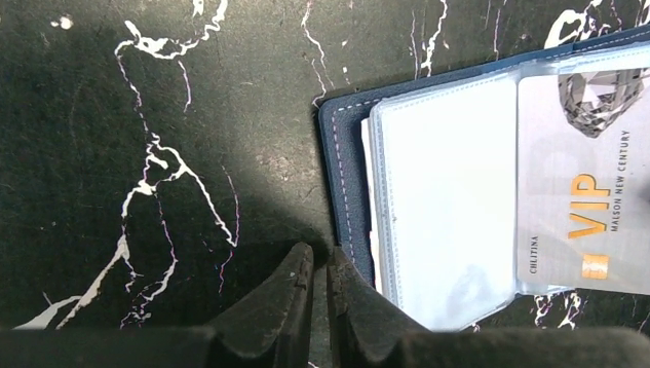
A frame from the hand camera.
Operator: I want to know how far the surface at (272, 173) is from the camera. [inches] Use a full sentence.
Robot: From the viewpoint of this photo, the surface at (272, 173) is 5.4 inches away.
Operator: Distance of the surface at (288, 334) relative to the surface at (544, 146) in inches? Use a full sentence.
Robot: The Euclidean distance from the surface at (544, 146) to the surface at (288, 334) measures 4.8 inches.
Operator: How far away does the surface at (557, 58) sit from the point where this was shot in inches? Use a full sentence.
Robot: The distance between the lens and the surface at (557, 58) is 6.4 inches.
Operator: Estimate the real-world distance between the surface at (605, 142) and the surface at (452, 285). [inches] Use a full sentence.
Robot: Between the surface at (605, 142) and the surface at (452, 285), the distance is 2.8 inches.
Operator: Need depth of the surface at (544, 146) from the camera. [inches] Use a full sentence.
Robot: From where the picture was taken, the surface at (544, 146) is about 6.2 inches away.
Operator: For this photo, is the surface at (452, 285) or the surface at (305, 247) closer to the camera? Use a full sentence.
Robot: From the camera's viewpoint, the closer of the surface at (452, 285) and the surface at (305, 247) is the surface at (305, 247).
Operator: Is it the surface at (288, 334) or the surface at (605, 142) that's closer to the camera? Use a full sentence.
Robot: Between the surface at (288, 334) and the surface at (605, 142), the one closer to the camera is the surface at (288, 334).
